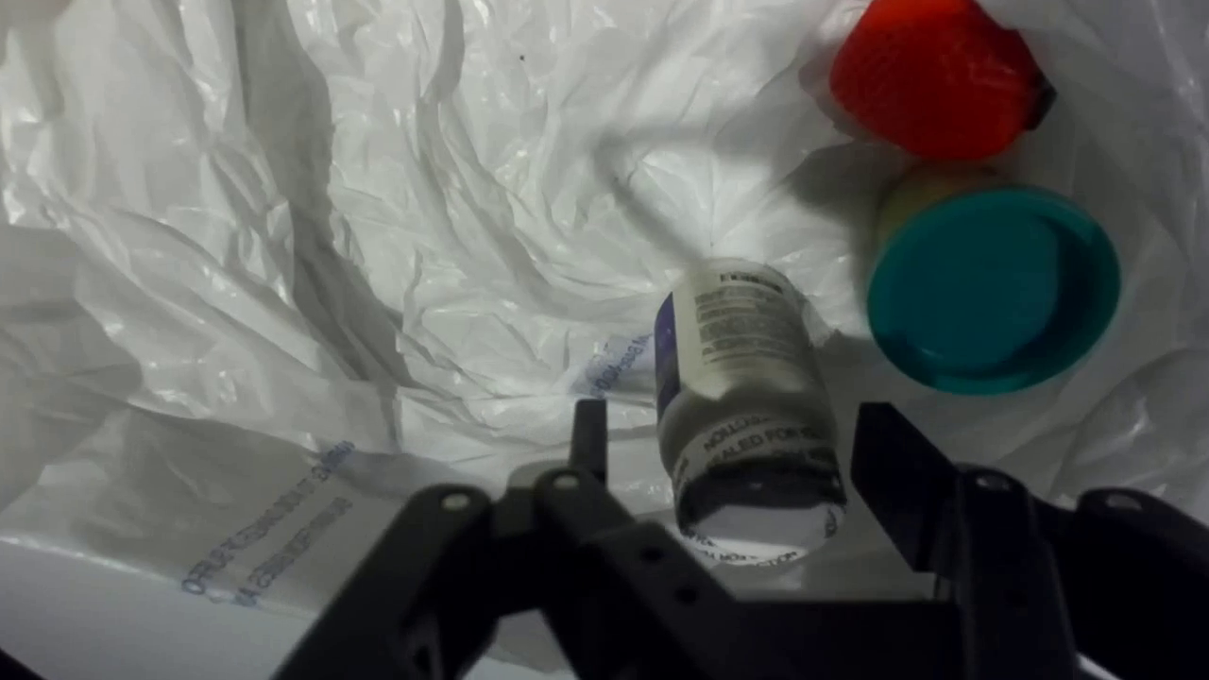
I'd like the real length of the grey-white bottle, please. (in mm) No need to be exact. 90
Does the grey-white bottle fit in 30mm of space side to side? no
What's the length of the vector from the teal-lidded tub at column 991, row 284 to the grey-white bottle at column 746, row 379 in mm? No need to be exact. 60
